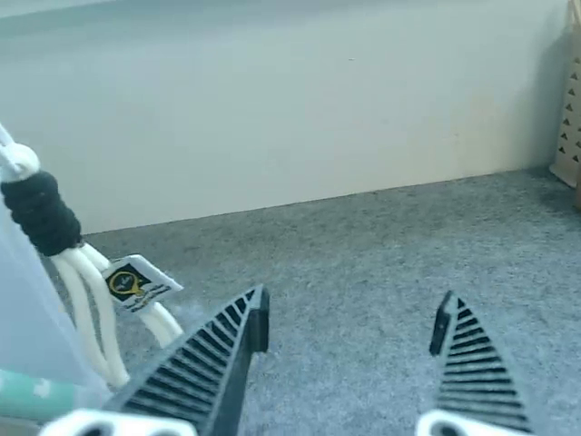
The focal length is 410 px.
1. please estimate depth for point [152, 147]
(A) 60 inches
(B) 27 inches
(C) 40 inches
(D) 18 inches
D
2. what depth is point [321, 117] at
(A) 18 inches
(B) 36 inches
A
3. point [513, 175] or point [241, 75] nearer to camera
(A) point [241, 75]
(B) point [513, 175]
A
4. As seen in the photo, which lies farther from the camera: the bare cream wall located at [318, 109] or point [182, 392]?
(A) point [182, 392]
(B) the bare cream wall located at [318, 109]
B
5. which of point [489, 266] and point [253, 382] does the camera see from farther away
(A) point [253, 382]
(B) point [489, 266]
B
